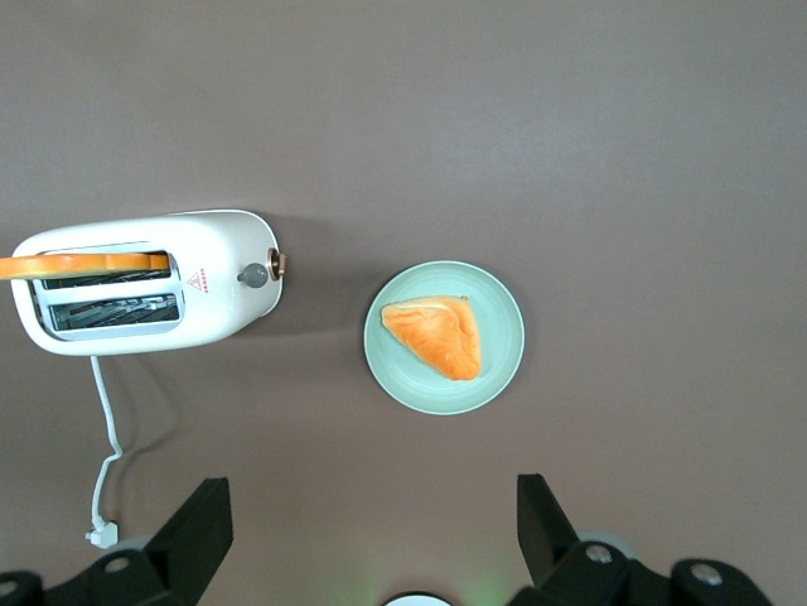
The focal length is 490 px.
Q: Give the two-axis move, ignoring depth, that centers the gripper on the toaster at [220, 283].
A: That's 0.171 meters to the left and 0.033 meters up.
Q: How far does the hand need to go straight ahead to be even with the toaster?
A: Roughly 0.310 meters.
